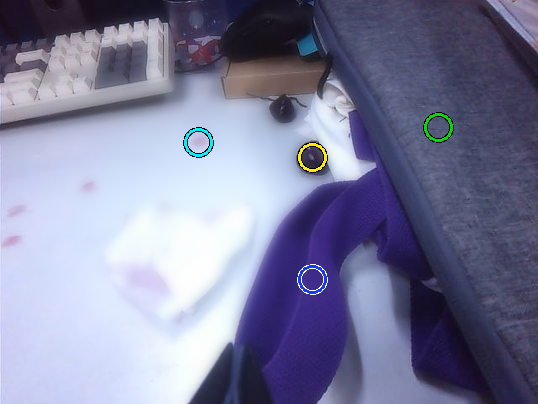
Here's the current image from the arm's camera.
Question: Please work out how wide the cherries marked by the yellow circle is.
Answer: 25 mm

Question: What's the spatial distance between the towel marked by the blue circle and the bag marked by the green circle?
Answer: 117 mm

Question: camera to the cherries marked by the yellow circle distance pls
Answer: 328 mm

